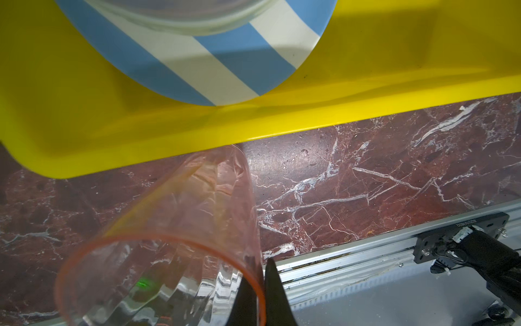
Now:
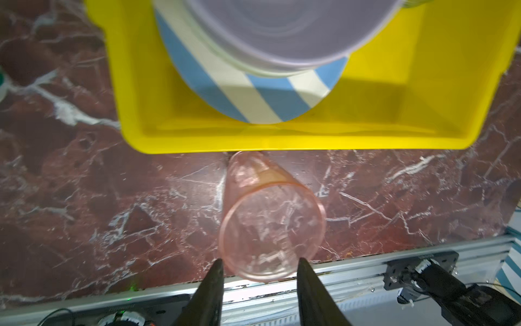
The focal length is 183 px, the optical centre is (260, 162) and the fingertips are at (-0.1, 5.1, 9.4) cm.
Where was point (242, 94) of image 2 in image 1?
[196, 68]
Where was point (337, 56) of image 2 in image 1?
out of view
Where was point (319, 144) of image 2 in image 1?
[317, 119]
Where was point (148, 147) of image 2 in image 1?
[65, 172]
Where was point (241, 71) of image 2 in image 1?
[187, 35]
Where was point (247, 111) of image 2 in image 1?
[208, 90]
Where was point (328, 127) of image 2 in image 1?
[328, 91]
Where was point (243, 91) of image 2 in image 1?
[196, 63]
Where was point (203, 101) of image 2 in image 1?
[147, 88]
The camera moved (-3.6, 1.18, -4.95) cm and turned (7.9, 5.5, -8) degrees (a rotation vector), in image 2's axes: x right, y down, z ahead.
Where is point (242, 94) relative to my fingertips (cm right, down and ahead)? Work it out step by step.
Match in image 1: (196, 68)
Lens distortion: small
Without the rotation = (196, 68) rotated by (-7.9, -5.5, 8) degrees = (192, 87)
Shift in x = 192 - 242 = -50 px
Pixels from centre = 192 - 260 = -68 px
Depth = (focal length · move right - pixels from centre · move ahead) / shift = (183 · (-3.6) - (-68) · (-4.95)) / (-50) = (-658.8 - 336.6) / (-50) = -995.4 / (-50) = 19.9 cm
Right of the camera ≈ -1.9 cm
Down from the camera ≈ -6.9 cm
From the fingertips = (right, down, depth) - fingertips = (-1.9, -6.9, 19.9) - (-0.1, 5.1, 9.4) = (-1.8, -12.0, 10.5) cm
Between the fingers? no
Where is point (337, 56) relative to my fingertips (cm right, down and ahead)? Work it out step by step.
Match in image 1: out of view, so can't triangulate
Depth by eye ≈ 10.6 cm
Right of the camera ≈ 4.5 cm
Down from the camera ≈ -5.7 cm
From the fingertips = (right, down, depth) - fingertips = (4.5, -5.7, 10.6) - (-0.1, 5.1, 9.4) = (4.6, -10.8, 1.2) cm
Between the fingers? no
